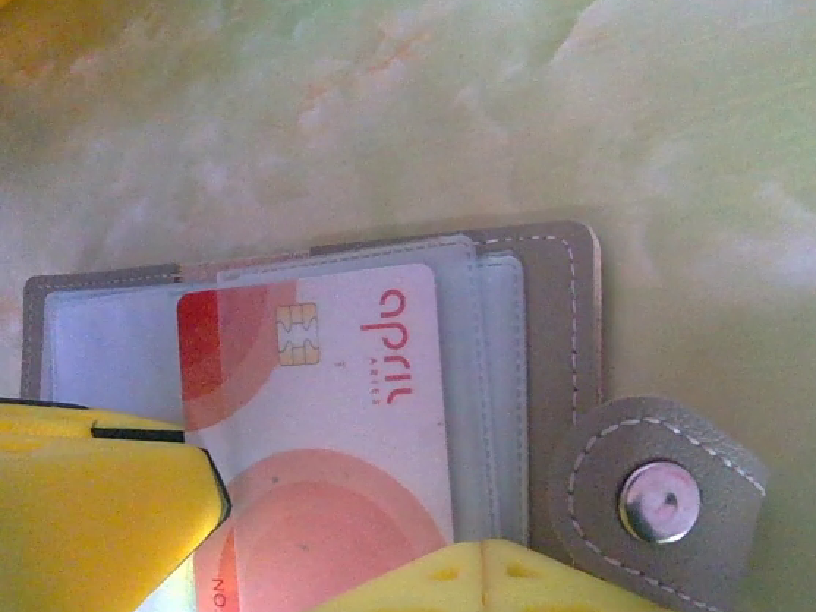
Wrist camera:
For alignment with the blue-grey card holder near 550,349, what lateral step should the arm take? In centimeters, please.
right: 1.1 centimeters
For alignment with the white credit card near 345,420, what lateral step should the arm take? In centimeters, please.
left: 2.4 centimeters
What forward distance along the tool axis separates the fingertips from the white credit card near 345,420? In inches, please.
0.6 inches
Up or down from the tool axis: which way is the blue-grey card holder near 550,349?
up
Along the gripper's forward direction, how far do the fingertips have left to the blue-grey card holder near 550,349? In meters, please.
0.014 meters
